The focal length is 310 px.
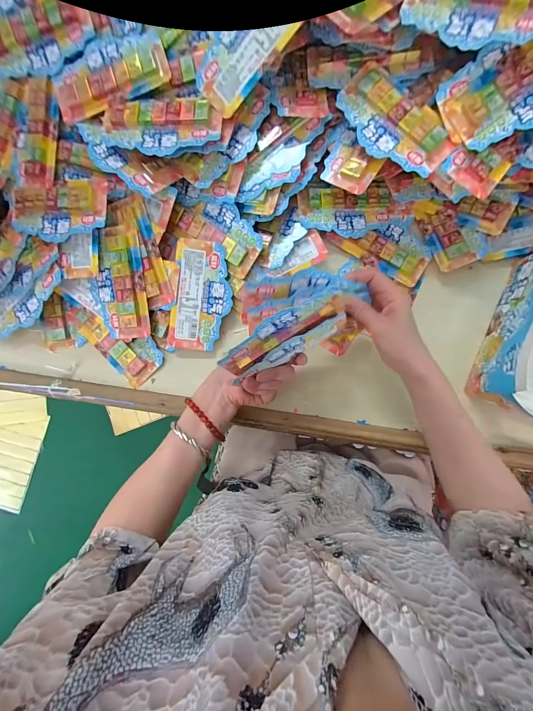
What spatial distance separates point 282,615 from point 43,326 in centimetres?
45.7

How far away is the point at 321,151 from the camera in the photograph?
40.2 cm

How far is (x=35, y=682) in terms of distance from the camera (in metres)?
0.174

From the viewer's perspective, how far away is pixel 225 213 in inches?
16.43

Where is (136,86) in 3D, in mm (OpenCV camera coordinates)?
(-156, -322, 370)

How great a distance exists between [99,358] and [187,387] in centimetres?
13.7

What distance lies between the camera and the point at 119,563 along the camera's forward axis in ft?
0.882

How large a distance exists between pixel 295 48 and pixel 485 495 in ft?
1.852

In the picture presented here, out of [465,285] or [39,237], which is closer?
[39,237]

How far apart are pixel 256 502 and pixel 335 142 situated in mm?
439

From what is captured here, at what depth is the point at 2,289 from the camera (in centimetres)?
42.6

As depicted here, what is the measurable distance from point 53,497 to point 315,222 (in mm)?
1229

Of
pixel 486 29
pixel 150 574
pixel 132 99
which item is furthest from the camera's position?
pixel 132 99

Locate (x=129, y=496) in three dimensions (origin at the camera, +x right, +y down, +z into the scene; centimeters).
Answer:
(-14.7, 15.2, 33.4)

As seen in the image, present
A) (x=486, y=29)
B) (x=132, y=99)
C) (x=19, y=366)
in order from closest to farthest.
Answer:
1. (x=486, y=29)
2. (x=132, y=99)
3. (x=19, y=366)

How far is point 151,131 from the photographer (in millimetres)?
369

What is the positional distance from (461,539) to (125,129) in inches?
22.70

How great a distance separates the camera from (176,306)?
1.381 ft

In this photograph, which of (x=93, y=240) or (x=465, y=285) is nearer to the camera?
(x=93, y=240)

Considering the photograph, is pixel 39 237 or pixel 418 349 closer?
pixel 418 349

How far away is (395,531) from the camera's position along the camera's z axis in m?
0.257

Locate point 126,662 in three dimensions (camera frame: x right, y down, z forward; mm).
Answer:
(-79, 173, 175)

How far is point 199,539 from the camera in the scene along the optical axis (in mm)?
269
